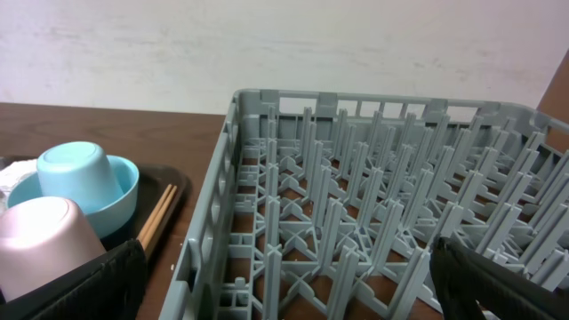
(1) Distance from the end of the fingers to the bowl at (x=108, y=219), please.
Solution: 0.26 m
(2) left shift needed to align gripper with the small light blue cup at (x=76, y=177)? Answer yes or no.
Solution: yes
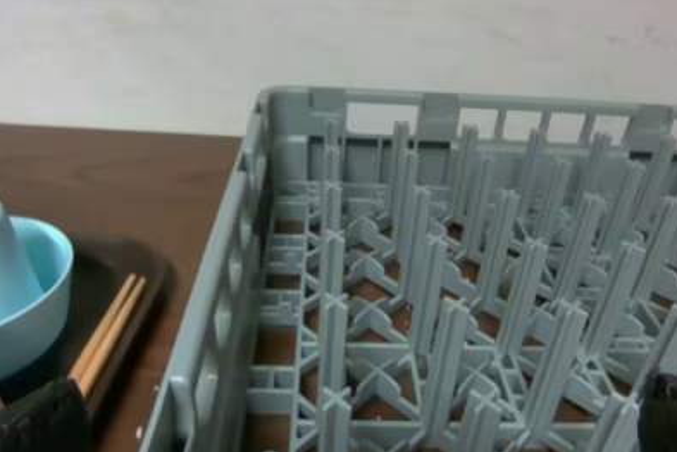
(3) Distance from the end of the fingers to the bowl at (x=6, y=345), please.
Solution: 0.26 m
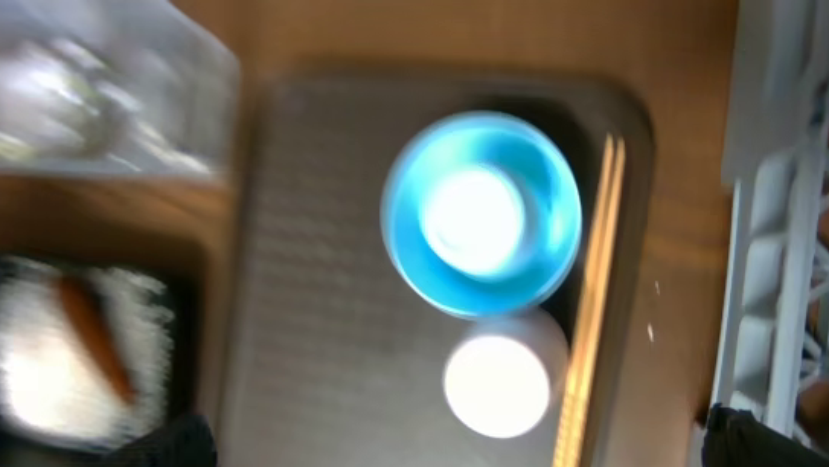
(4) Distance from the end of the fingers to the white cup at (x=508, y=359), please.
Solution: 0.16 m
